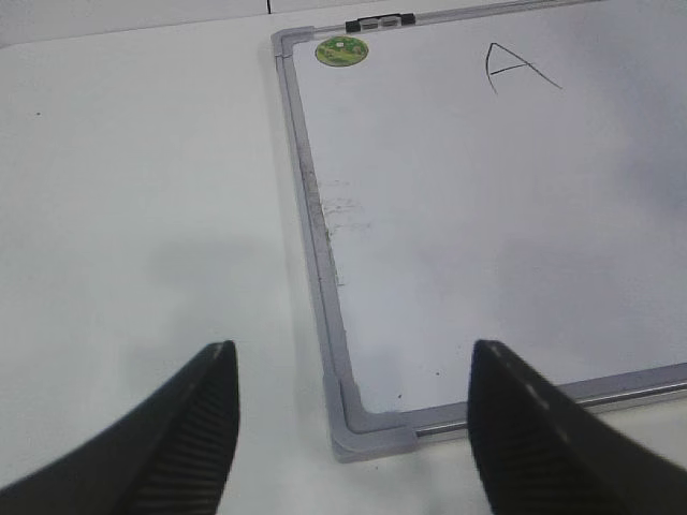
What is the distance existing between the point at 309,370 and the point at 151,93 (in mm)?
349

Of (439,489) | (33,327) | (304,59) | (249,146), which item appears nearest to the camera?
(439,489)

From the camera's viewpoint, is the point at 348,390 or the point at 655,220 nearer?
the point at 348,390

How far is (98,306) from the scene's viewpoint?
1.224ft

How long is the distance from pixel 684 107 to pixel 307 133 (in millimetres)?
337

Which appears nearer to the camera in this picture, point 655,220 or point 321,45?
point 655,220

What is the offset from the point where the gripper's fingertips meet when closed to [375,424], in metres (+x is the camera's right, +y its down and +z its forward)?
(0.016, 0.074, 0.182)

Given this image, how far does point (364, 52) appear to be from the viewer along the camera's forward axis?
560 millimetres

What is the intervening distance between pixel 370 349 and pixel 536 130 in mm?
258

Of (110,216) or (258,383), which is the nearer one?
(258,383)

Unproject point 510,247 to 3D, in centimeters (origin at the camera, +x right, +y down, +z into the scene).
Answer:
(12.1, 0.6, 38.3)

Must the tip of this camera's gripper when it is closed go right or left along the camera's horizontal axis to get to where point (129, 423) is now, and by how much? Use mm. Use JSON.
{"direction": "left", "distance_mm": 36}

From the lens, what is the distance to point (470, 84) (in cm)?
51.2

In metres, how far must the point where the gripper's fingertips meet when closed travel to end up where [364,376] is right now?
0.211

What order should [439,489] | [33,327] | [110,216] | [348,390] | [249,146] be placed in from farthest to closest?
1. [249,146]
2. [110,216]
3. [33,327]
4. [348,390]
5. [439,489]

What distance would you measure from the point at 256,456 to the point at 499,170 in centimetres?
28.6

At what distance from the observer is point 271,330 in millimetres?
354

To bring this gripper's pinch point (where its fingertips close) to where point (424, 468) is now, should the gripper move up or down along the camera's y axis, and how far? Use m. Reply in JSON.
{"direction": "down", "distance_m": 0.095}

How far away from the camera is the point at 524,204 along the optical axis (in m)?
0.409

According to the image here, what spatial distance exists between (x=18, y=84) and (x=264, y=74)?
25.7 centimetres

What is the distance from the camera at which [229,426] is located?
0.111 meters

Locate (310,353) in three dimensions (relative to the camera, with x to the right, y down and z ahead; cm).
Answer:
(-2.1, 7.4, 34.2)

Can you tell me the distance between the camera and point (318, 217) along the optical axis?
1.348 ft

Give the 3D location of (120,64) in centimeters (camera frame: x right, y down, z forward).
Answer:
(-23.9, -18.7, 57.0)

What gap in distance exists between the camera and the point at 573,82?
0.506m

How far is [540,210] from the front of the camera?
0.404 m

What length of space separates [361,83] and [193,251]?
24.2 cm
